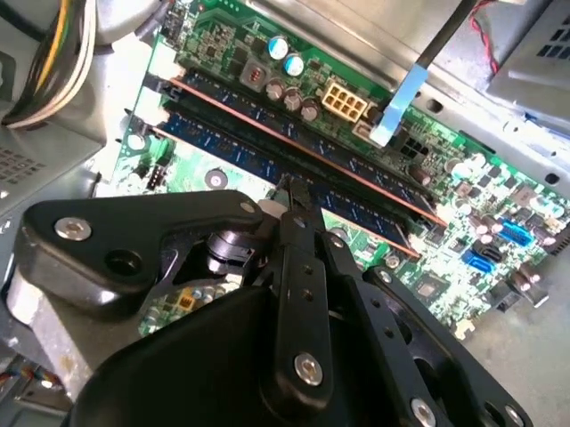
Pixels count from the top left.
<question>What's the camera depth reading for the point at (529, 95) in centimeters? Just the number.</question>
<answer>14.8</answer>
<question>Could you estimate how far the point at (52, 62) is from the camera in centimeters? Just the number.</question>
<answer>15.4</answer>
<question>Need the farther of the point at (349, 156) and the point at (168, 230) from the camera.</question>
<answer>point at (349, 156)</answer>
